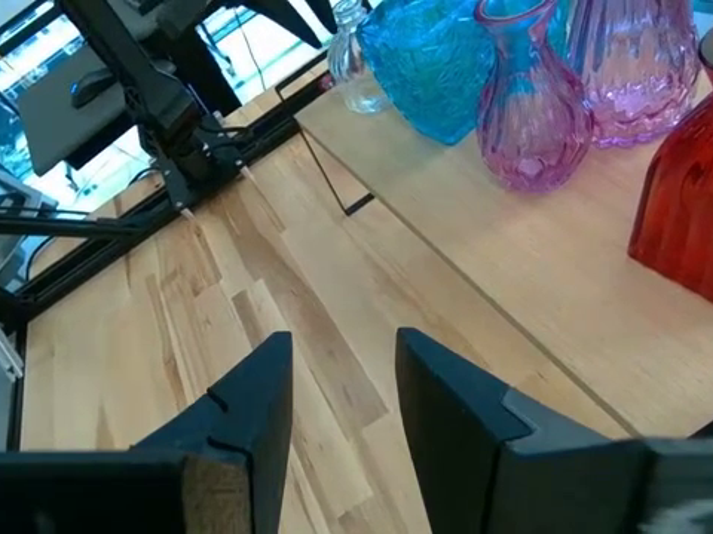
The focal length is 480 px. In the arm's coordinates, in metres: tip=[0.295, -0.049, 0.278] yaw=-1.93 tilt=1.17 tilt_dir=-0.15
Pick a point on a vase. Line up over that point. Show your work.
Vase: pixel (535, 125)
Going straight down, the gripper lands: below the picture
Error right in the picture ≈ 0.084 m
Error up in the picture ≈ 0.166 m
Picture right, in the arm's axes = (cos(yaw), sin(yaw)) = (cos(-1.93), sin(-1.93)) = (-0.352, -0.936)
Picture up, in the arm's axes = (-sin(yaw), cos(yaw)) = (0.936, -0.352)
Move = error right × picture right + error up × picture up = 0.084 × (-0.352, -0.936) + 0.166 × (0.936, -0.352) = (0.126, -0.137) m
New position = tip + move = (0.295, -0.049) + (0.126, -0.137) = (0.421, -0.186) m
Length of the move = √(0.126² + (-0.137)²) = 0.186 m
Lined up before the move (within 0.02 m)? 0.186 ≥ 0.02, so no
